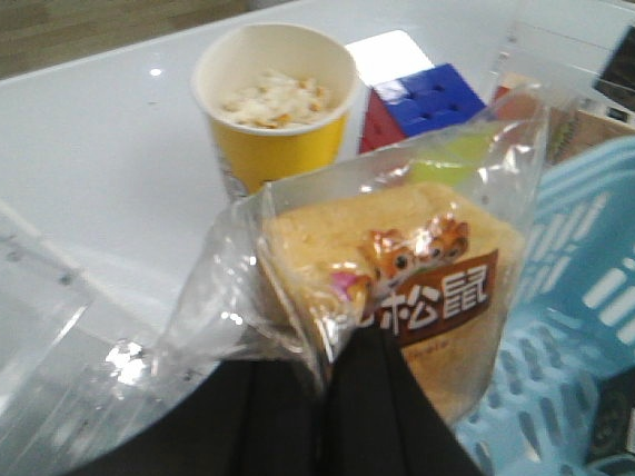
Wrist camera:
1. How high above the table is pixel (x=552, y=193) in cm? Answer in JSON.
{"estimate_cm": 18.5}
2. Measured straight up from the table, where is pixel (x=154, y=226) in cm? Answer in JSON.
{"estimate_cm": 0.0}
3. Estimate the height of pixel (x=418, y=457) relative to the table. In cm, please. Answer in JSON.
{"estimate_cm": 36.4}
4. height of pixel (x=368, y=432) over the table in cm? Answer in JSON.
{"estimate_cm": 36.1}
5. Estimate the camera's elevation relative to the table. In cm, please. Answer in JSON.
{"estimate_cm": 44.4}
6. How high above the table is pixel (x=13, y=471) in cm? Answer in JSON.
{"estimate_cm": 0.0}
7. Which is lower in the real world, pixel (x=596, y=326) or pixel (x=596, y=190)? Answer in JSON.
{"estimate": "pixel (x=596, y=326)"}
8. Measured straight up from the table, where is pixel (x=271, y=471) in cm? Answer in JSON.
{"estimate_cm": 36.5}
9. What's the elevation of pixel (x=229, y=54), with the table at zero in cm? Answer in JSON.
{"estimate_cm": 18.0}
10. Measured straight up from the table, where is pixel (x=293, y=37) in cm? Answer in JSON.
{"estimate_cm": 17.9}
